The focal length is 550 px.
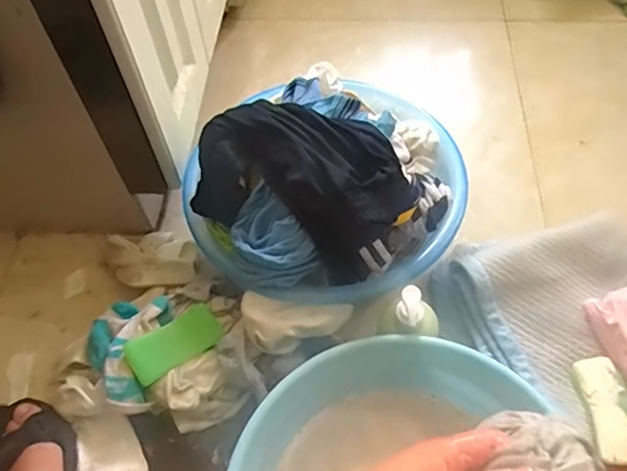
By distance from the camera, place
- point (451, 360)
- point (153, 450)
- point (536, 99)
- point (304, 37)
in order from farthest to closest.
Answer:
point (304, 37) → point (536, 99) → point (153, 450) → point (451, 360)

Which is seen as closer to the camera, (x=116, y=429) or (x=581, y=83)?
(x=116, y=429)

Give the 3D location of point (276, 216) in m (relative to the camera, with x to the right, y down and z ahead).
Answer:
(-0.042, -0.021, 0.635)

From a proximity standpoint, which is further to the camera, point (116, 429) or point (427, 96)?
point (427, 96)

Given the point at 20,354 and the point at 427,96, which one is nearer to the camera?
the point at 20,354

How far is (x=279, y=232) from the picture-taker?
0.625 m

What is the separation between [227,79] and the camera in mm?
1049

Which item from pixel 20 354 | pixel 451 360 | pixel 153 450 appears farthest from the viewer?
pixel 20 354

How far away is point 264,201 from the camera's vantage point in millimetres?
651

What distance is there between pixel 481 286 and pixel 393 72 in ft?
1.669

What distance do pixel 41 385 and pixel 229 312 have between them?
27.3 cm

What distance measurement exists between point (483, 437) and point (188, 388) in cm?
42.7

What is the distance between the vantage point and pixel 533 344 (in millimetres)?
688

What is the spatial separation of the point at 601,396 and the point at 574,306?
0.116m

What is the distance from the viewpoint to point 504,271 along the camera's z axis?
28.15 inches

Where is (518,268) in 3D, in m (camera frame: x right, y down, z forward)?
(0.265, 0.042, 0.715)

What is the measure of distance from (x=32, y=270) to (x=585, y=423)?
2.500ft

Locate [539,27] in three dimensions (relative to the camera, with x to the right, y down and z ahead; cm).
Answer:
(44.8, -41.3, 109.8)

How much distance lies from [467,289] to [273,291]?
0.828ft

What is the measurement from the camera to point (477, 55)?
1063 mm

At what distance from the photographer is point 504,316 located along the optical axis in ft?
2.295

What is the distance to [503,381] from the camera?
2.010 ft

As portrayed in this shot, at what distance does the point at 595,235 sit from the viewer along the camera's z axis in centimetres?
73.1
